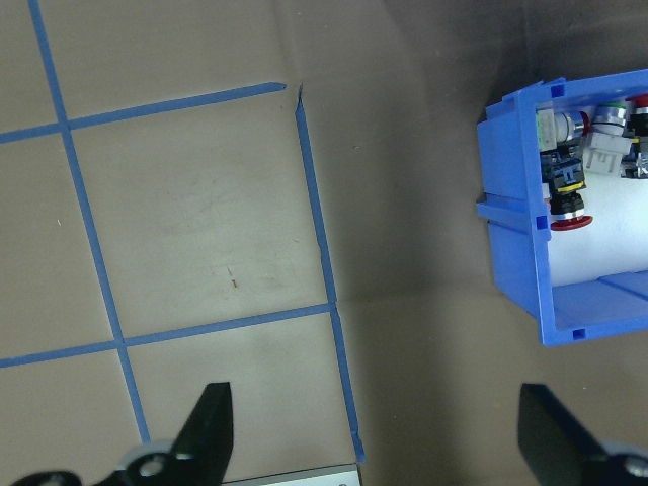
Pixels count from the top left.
### Depth estimate for the spot at (x=213, y=77), please. Roughly is fine.
The spot at (x=213, y=77) appears at a camera distance of 47 cm.

### Can the camera see the switch bin right now?
yes

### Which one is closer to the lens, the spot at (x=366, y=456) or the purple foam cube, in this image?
I don't see the purple foam cube anywhere in the frame.

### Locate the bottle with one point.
I don't see any bottle in this image.

